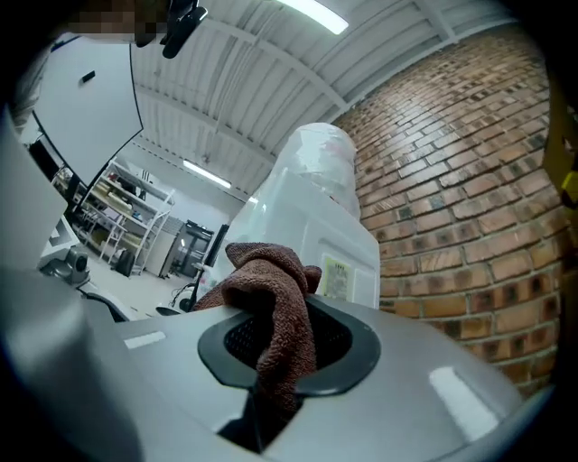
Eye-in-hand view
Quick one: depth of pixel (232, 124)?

around 1.94 m

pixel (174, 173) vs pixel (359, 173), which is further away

pixel (174, 173)

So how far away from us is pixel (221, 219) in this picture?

around 3.92 m

